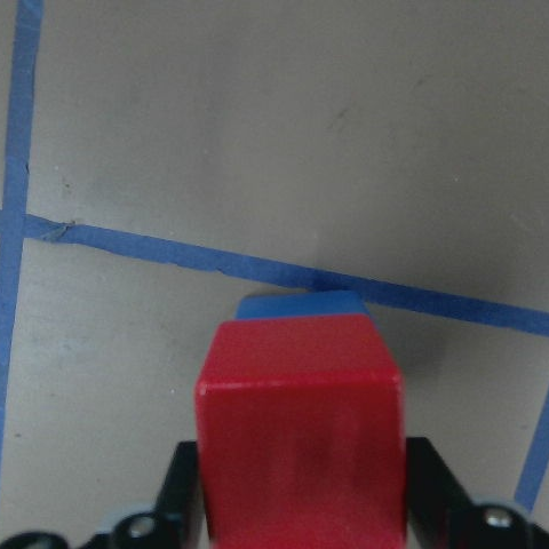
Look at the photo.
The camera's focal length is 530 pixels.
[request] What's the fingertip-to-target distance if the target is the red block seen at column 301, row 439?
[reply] 33 millimetres
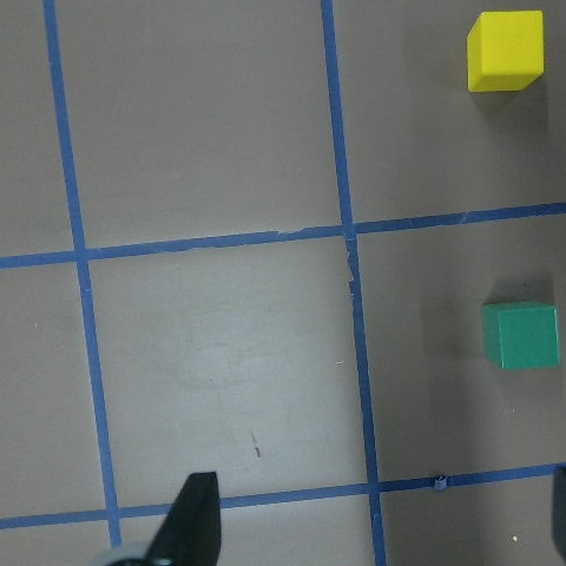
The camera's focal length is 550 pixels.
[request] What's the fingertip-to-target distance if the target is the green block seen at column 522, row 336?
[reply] 316 millimetres
